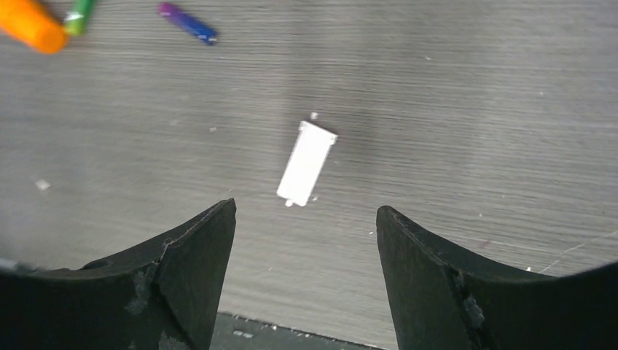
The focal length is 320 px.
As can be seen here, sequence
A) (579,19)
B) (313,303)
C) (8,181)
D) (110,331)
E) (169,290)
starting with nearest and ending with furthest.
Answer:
(110,331), (169,290), (579,19), (313,303), (8,181)

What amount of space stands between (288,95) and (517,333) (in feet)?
0.64

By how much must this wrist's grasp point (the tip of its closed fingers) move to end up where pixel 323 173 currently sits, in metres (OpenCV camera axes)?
(0.013, -0.019, 0.084)

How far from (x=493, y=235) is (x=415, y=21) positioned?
0.15 m

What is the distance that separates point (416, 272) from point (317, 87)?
0.15 meters

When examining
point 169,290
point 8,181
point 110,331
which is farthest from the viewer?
point 8,181

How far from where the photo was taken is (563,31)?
177mm

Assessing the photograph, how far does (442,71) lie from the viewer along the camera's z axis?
197mm

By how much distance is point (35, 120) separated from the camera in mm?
281

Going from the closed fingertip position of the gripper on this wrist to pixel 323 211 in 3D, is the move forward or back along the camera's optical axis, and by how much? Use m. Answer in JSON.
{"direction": "forward", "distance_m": 0.093}

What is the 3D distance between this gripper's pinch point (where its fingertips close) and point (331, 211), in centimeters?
9.4

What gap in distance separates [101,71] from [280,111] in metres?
0.15

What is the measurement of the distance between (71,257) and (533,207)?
0.42 metres

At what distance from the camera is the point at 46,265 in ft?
1.10

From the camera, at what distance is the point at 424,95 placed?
20.3 cm

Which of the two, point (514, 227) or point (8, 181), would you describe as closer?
point (514, 227)

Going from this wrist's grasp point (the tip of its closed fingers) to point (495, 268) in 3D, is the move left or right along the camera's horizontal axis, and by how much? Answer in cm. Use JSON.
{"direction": "right", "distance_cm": 4.8}

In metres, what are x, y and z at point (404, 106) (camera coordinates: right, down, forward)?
(0.062, -0.046, 0.208)

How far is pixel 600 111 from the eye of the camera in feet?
0.60

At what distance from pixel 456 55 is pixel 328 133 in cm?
9.4

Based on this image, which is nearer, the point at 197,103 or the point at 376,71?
the point at 376,71

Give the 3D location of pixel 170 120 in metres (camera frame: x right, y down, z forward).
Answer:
(-0.112, -0.044, 0.250)

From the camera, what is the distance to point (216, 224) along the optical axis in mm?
122

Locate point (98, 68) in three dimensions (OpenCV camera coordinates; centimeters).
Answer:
(-17.2, -8.6, 25.1)

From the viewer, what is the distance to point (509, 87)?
0.19 metres

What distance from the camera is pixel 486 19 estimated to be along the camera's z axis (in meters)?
0.18
